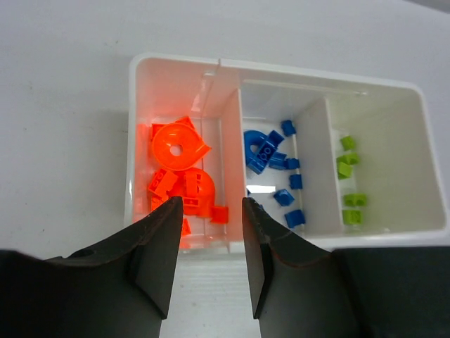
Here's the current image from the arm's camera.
1. What's the curved orange lego located at column 171, row 135's width? (Unit: millimeters) Roughly is fine.
47 millimetres
2. please estimate depth for the curved orange lego located at column 171, row 135
(Unit: millimeters) Roughly is fine.
264 millimetres
